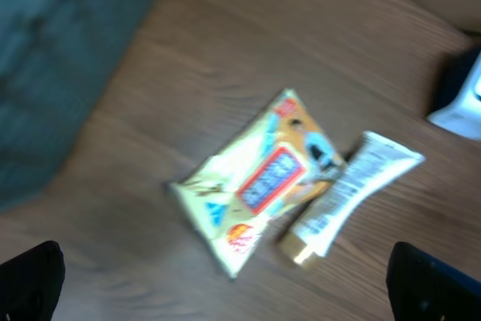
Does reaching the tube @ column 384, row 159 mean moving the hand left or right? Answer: Right.
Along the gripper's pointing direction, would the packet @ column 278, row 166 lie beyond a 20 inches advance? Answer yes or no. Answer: No.
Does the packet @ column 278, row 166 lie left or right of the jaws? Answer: Right.
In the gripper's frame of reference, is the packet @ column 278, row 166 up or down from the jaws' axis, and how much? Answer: Down: 4.3 inches.
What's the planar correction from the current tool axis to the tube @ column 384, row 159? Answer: Right: 8.2 inches, down: 4.3 inches.
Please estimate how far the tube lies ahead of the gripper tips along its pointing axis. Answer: 10.8 inches.
